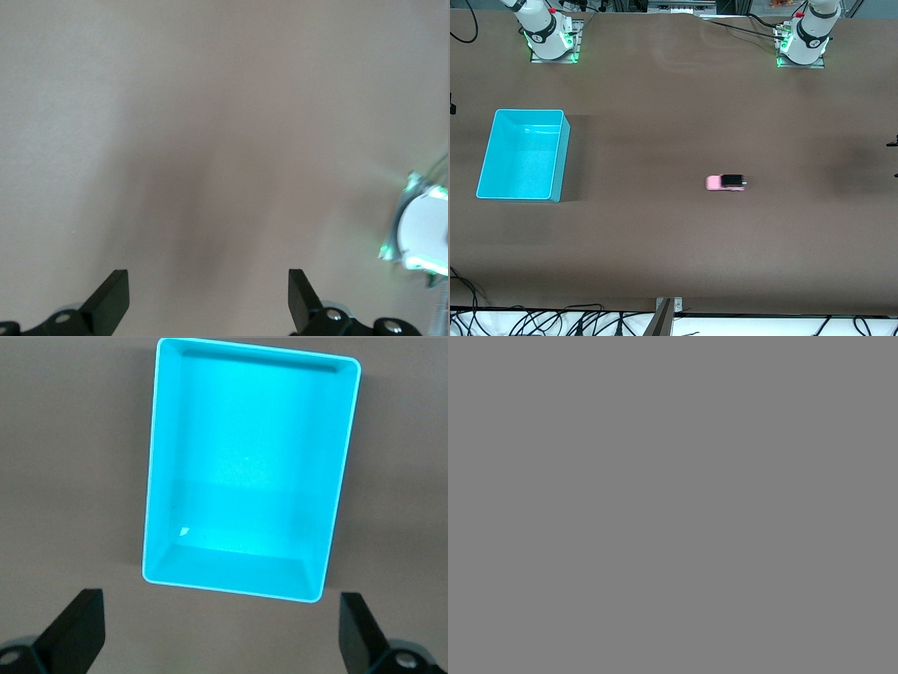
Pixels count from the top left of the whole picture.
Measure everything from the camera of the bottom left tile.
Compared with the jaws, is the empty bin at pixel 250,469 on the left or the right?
right

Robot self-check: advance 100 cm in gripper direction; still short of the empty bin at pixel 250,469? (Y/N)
N.

